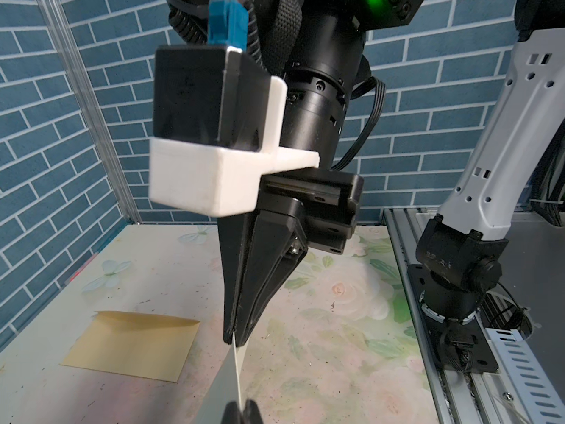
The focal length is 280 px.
**what's the real distance the mustard-yellow envelope seen at (129,344) to the point at (482,419)
Report lengths in m.**
0.510

**Give the depth of the mustard-yellow envelope seen at (129,344) relative to the camera. Report lengths in m.**
0.441

**What's the depth of the point at (331,368) in this frame? Report lengths in m.**
0.402

**As seen in the photo, which lies farther from the camera: the point at (406,285) or the point at (206,54)?**
point at (406,285)

**How much further from the lens than the point at (482,419) is the point at (405,146)? Report lengths in m.**
0.331

**What's the depth of the point at (77,296) in this frame? Report lengths in m.**
0.547

**please estimate depth for the point at (226,416)
Report lengths in m.**
0.077

**What's the as-the-crow-flies distance from the point at (226,416) to the point at (405,146)? Report lengths in m.**
0.694

